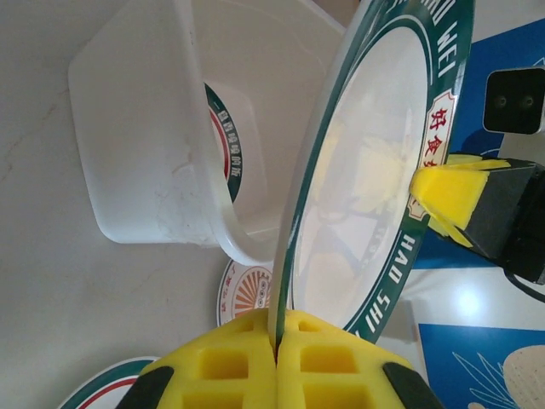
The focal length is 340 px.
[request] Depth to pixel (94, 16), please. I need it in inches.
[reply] ~13.0in.
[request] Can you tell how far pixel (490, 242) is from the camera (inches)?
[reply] ~7.9in.
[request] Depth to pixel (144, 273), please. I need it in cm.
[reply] ~34.0cm.
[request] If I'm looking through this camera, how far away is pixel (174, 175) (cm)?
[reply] ~21.4cm.
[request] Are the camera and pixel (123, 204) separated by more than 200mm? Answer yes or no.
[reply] Yes.
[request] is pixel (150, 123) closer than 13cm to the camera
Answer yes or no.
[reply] No.
